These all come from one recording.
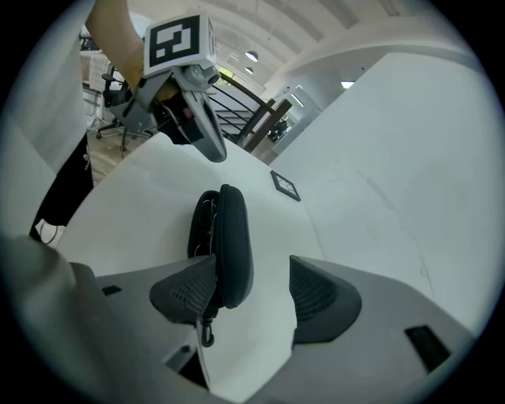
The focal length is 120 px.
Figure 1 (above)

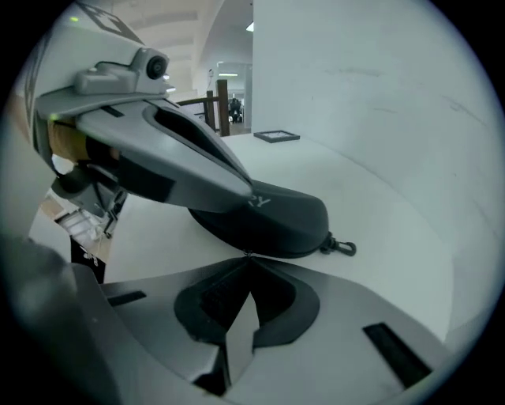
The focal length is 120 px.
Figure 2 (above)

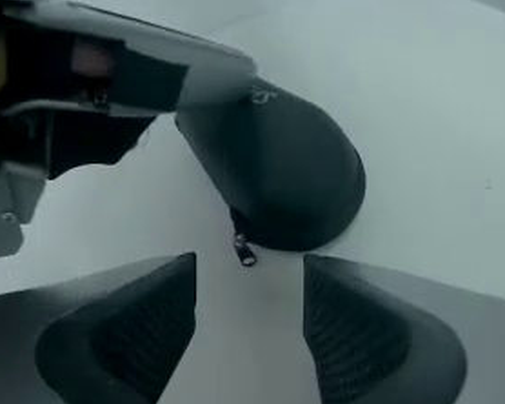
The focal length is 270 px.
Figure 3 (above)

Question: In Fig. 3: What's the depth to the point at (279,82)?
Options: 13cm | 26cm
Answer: 26cm

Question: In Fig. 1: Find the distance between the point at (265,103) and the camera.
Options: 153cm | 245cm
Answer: 153cm

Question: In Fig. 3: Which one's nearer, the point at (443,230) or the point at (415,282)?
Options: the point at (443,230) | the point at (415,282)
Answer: the point at (415,282)

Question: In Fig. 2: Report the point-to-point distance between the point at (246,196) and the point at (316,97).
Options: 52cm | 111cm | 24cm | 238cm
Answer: 52cm

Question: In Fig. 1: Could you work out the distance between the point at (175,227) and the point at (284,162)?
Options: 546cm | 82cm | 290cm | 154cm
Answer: 82cm

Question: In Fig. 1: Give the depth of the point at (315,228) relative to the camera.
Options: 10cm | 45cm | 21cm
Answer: 45cm

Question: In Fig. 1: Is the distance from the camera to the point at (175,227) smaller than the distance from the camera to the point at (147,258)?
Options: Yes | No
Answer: No

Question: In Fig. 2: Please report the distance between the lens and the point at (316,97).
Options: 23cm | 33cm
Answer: 33cm

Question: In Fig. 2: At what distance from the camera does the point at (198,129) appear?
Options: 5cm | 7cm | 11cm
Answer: 7cm

